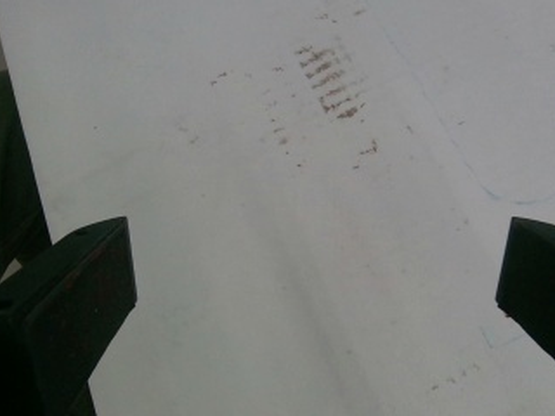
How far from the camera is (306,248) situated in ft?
0.865

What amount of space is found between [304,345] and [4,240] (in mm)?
386

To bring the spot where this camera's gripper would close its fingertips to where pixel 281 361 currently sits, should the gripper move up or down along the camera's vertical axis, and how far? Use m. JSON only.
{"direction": "down", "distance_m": 0.094}

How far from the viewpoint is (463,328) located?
24.5 cm

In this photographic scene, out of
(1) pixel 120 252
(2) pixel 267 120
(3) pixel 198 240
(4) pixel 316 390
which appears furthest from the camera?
(2) pixel 267 120

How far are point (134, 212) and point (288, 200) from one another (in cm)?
11.3

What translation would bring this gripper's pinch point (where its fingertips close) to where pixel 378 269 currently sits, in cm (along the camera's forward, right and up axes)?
(14.5, 6.0, -3.6)

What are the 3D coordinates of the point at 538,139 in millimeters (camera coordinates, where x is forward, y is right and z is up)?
(277, 194, 51)

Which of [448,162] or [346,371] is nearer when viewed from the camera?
[346,371]

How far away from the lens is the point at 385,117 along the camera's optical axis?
287 mm

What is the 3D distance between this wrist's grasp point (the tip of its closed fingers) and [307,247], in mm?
154

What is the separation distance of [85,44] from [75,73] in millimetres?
29

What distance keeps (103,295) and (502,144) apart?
0.292 m

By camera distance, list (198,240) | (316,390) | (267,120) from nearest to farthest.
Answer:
(316,390) < (198,240) < (267,120)

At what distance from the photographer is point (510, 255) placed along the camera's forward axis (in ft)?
0.299

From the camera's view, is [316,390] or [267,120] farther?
[267,120]

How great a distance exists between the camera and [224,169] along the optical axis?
0.924ft

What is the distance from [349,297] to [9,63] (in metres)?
0.335

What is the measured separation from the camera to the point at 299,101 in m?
0.293

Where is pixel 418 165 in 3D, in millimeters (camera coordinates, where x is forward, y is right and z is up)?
(276, 104, 31)

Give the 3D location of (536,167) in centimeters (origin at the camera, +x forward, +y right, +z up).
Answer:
(27.2, 18.9, 3.0)

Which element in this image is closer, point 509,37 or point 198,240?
point 198,240

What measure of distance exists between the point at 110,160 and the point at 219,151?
0.276 feet

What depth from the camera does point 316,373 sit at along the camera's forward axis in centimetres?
24.2

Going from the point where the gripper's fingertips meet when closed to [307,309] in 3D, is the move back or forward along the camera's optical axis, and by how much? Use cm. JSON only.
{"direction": "forward", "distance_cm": 14.1}

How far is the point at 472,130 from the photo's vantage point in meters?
0.281

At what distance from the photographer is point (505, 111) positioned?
0.933ft
